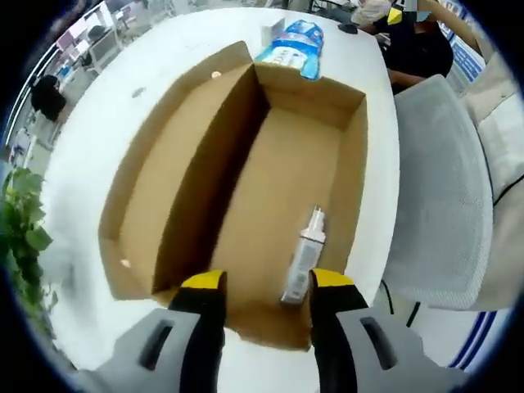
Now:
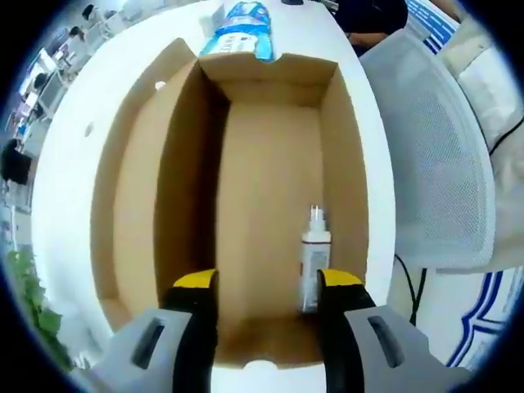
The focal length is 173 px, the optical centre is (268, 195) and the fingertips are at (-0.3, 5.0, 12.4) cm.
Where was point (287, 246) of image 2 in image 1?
[285, 237]
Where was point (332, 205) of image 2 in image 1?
[333, 212]
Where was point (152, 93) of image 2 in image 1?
[207, 79]
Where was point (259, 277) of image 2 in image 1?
[253, 258]
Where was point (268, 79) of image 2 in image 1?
[306, 95]
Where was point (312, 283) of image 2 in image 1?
[297, 275]
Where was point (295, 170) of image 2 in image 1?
[309, 176]
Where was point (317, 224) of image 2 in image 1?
[316, 224]
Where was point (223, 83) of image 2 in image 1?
[268, 89]
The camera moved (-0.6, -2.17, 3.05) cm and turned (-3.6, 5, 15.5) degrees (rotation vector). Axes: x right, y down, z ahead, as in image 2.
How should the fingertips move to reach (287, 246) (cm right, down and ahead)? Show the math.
Same point in image 1: (285, 237)
Lens distortion: small
Corrected for the turn = (285, 237) rotated by (3.6, -5, -15.5) degrees = (279, 222)
Disparity in y = 222 − 246 = -24 px
Pixels from centre = 222 − 195 = 27 px
Depth = (focal length × move down − pixels from centre × move ahead) ÷ disparity = (173 × (-2.17) − 27 × 3.05) ÷ (-24) = (-375.41 − 82.35) ÷ (-24) = -457.76 ÷ (-24) = 19.1 cm
Right of the camera ≈ 2.2 cm
Down from the camera ≈ 5.8 cm
From the fingertips = (right, down, depth) − fingertips = (2.2, 5.8, 19.1) − (-0.3, 5.0, 12.4) = (2.5, 0.8, 6.7) cm
Between the fingers? no
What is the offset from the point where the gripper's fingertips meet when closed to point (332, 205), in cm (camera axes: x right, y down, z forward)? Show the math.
Same point in image 1: (333, 212)
Lens distortion: small
Corrected for the turn = (333, 212) rotated by (3.6, -5, -15.5) degrees = (317, 185)
Disparity in y = 185 − 205 = -20 px
Pixels from centre = 185 − 195 = -10 px
Depth = (focal length × move down − pixels from centre × move ahead) ÷ disparity = (173 × (-2.17) − (-10) × 3.05) ÷ (-20) = (-375.41 − (-30.5)) ÷ (-20) = -344.91 ÷ (-20) = 17.2 cm
Right of the camera ≈ 6.7 cm
Down from the camera ≈ 1.1 cm
From the fingertips = (right, down, depth) − fingertips = (6.7, 1.1, 17.2) − (-0.3, 5.0, 12.4) = (7.0, -3.9, 4.8) cm
Between the fingers? no
